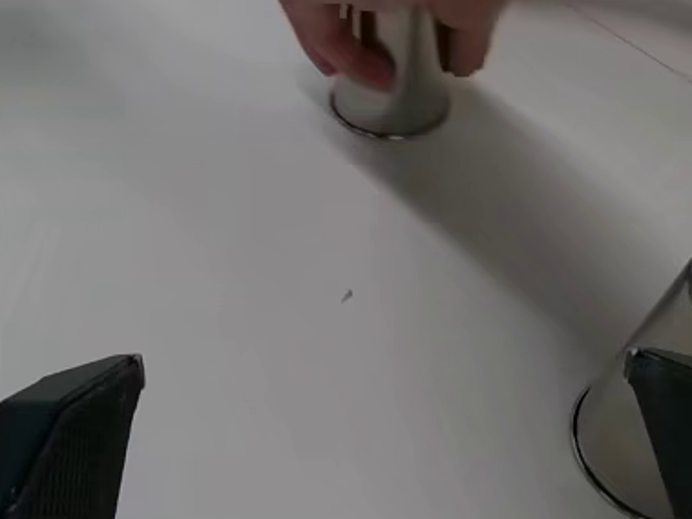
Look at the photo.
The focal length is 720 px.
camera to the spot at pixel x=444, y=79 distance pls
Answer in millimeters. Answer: 333 millimeters
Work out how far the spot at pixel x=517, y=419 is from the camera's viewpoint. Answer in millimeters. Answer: 229 millimeters
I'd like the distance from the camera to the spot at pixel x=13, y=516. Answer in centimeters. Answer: 5.9 centimeters
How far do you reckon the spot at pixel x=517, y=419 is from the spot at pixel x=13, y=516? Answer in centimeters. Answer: 19.2 centimeters
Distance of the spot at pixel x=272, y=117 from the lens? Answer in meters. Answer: 0.338 meters
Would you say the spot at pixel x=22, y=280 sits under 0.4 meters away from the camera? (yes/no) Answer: yes
